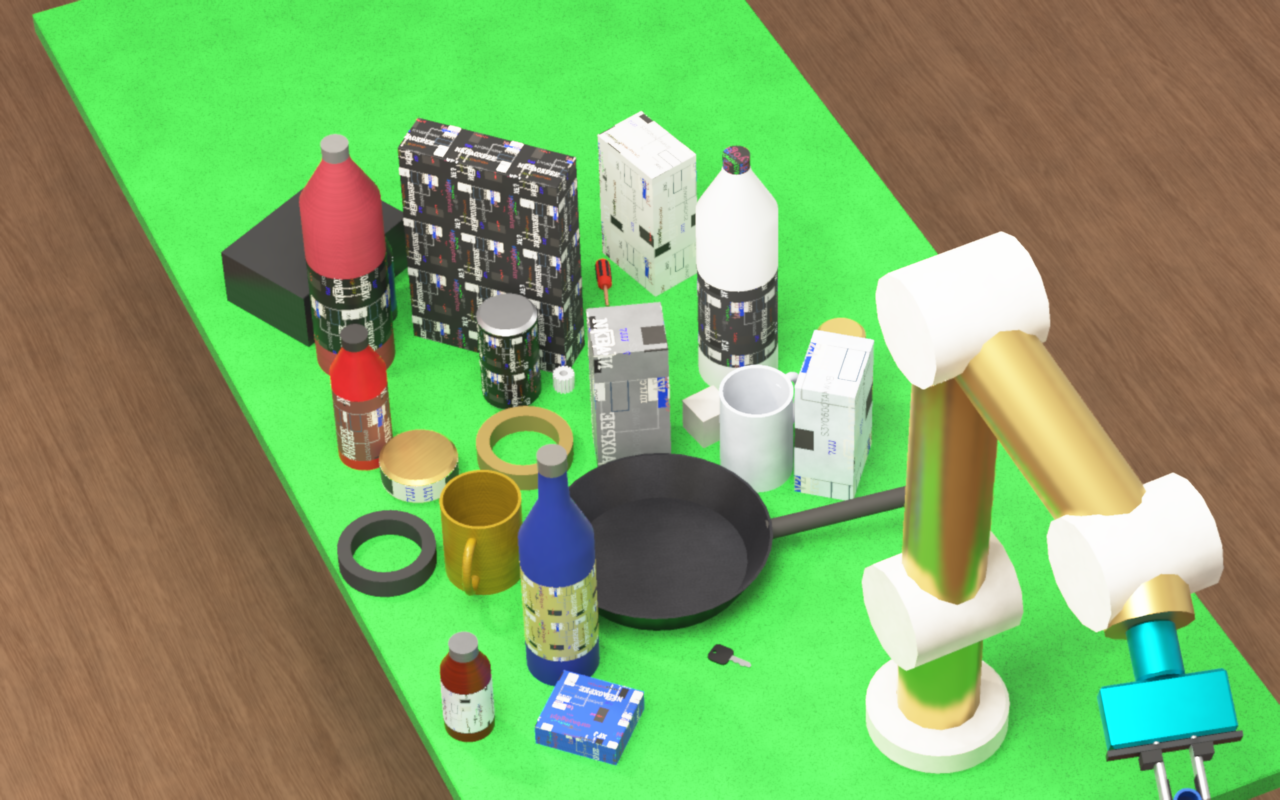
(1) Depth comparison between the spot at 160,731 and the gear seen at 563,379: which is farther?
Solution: the spot at 160,731
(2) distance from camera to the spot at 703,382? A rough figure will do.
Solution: roughly 14 ft
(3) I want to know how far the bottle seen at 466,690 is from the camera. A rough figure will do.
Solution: roughly 13 ft
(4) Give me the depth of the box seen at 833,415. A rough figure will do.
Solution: roughly 14 ft
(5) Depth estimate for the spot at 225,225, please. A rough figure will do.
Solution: roughly 15 ft
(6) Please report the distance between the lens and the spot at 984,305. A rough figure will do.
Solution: roughly 12 ft
